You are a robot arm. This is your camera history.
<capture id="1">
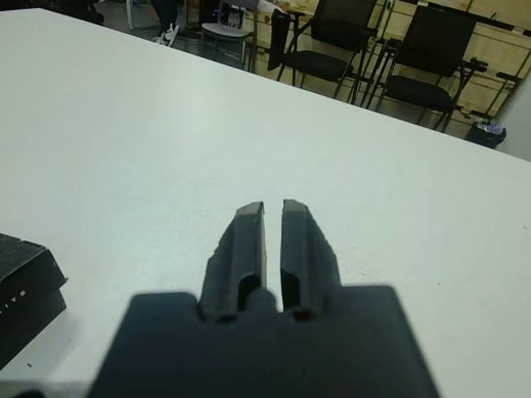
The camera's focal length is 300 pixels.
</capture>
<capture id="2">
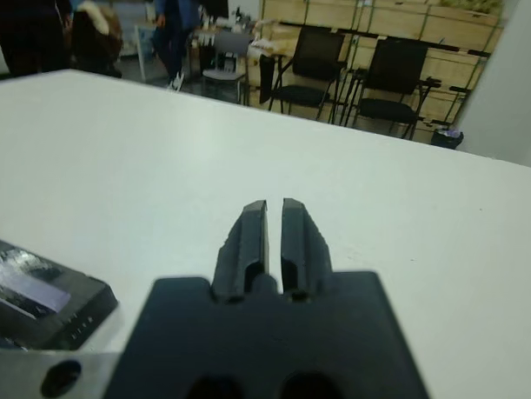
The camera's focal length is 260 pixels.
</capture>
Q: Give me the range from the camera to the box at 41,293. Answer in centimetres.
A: 16.7
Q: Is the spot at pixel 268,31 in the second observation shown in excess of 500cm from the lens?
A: No.
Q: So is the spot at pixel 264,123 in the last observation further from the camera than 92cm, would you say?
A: No.
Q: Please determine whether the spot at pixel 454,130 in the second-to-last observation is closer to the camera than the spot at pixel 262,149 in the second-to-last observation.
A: No.
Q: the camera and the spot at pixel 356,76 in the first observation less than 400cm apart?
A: Yes.
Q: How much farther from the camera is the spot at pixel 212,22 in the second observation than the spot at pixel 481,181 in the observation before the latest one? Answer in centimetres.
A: 327.5
